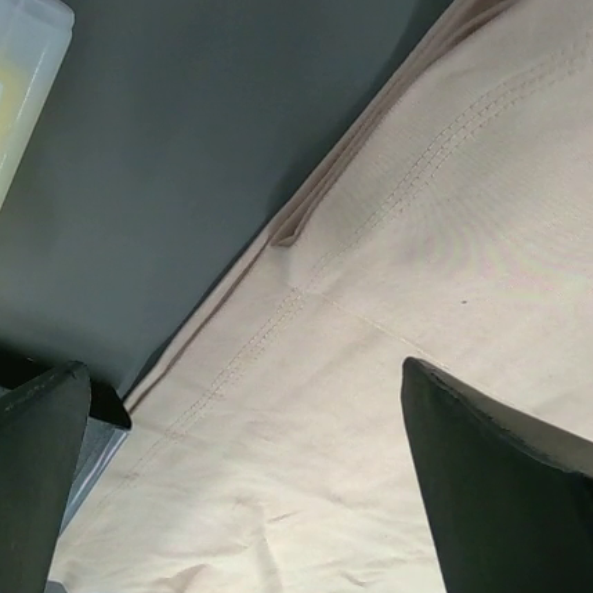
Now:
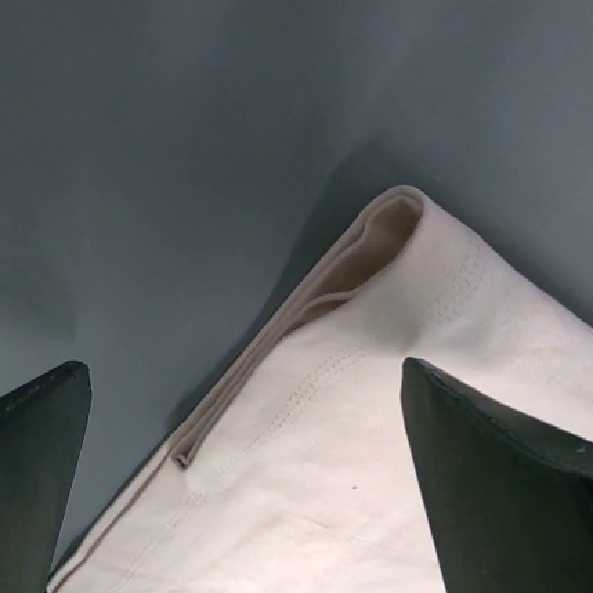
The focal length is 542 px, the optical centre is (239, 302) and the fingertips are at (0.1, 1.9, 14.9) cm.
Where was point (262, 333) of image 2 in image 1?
[394, 77]
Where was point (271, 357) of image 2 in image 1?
[401, 104]
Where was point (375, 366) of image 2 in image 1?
[525, 121]
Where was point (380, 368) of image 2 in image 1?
[531, 124]
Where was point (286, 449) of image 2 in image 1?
[397, 241]
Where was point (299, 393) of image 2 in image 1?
[427, 157]
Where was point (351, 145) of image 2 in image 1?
out of view
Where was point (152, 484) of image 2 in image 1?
[247, 280]
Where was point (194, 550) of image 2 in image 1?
[280, 371]
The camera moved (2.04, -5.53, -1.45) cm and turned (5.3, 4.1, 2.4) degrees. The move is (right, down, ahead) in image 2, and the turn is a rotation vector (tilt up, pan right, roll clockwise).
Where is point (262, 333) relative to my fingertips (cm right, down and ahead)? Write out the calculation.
In image 1: (394, 77)
Lens distortion: small
Corrected for the turn = (394, 77) rotated by (-5.3, -4.1, -2.4) degrees = (340, 132)
Shift in y = 132 - 333 = -201 px
Pixels from centre = 132 - 302 = -170 px
Depth = (focal length * move down - pixels from centre * move ahead) / shift = (542 * (-5.53) - (-170) * (-1.45)) / (-201) = (-2997.26 - 246.5) / (-201) = -3243.76 / (-201) = 16.1 cm
Right of the camera = (x - centre x) * depth / focal length = (262 - 239) * 16.1 / 542 = 0.7 cm
Down from the camera = (y - centre y) * depth / focal length = (333 - 302) * 16.1 / 542 = 0.9 cm
From the fingertips = (right, down, depth) - fingertips = (0.7, 0.9, 16.1) - (0.1, 1.9, 14.9) = (0.6, -1.0, 1.2) cm
Would the fingertips close on that exact spot? no
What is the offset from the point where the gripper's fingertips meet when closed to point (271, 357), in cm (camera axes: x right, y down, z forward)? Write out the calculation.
In image 1: (401, 104)
Lens distortion: small
Corrected for the turn = (401, 104) rotated by (-5.3, -4.1, -2.4) degrees = (349, 157)
Shift in y = 157 - 357 = -200 px
Pixels from centre = 157 - 302 = -145 px
Depth = (focal length * move down - pixels from centre * move ahead) / shift = (542 * (-5.53) - (-145) * (-1.45)) / (-200) = (-2997.26 - 210.25) / (-200) = -3207.51 / (-200) = 16.0 cm
Right of the camera = (x - centre x) * depth / focal length = (271 - 239) * 16.0 / 542 = 0.9 cm
Down from the camera = (y - centre y) * depth / focal length = (357 - 302) * 16.0 / 542 = 1.6 cm
From the fingertips = (right, down, depth) - fingertips = (0.9, 1.6, 16.0) - (0.1, 1.9, 14.9) = (0.8, -0.3, 1.1) cm
Would the fingertips close on that exact spot? maybe
